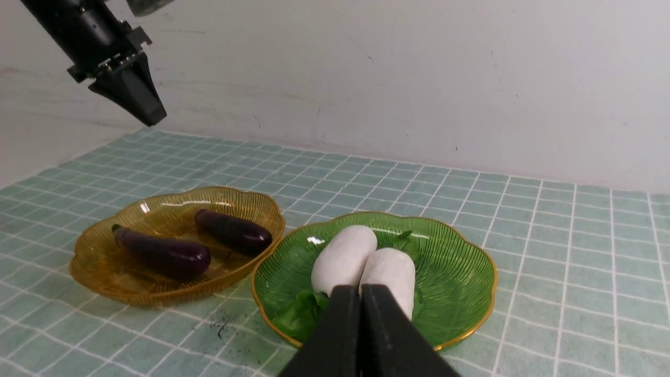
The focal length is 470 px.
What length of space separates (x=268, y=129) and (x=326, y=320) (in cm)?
90.2

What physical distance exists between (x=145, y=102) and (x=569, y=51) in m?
0.560

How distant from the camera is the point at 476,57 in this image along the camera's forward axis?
0.729 metres

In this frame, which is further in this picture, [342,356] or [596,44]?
[596,44]

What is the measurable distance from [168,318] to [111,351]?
60mm

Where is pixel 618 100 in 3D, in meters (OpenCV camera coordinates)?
(0.381, -0.135, 0.666)

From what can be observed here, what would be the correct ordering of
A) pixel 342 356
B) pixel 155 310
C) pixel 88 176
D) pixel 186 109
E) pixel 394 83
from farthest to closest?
pixel 186 109, pixel 88 176, pixel 394 83, pixel 155 310, pixel 342 356

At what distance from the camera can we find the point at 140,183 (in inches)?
32.75

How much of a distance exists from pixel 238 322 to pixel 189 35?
68.3 cm

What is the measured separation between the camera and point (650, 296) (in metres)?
0.491

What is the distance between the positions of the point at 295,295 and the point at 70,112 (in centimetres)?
101.2

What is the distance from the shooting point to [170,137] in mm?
1045

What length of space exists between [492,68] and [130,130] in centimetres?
82.5

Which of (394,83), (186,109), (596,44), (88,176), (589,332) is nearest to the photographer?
(589,332)

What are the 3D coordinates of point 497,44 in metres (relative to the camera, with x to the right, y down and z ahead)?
(0.226, -0.227, 0.707)

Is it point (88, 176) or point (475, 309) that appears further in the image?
point (88, 176)

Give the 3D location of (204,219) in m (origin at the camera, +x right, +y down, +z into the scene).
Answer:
(-0.184, 0.029, 0.623)

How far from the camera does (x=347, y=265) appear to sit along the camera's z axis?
0.492 metres

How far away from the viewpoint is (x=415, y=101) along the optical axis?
0.803 metres

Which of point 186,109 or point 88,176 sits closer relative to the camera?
point 88,176

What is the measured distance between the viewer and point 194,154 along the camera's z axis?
94.1 cm

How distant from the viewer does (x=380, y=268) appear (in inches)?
18.50

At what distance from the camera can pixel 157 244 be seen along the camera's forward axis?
562mm
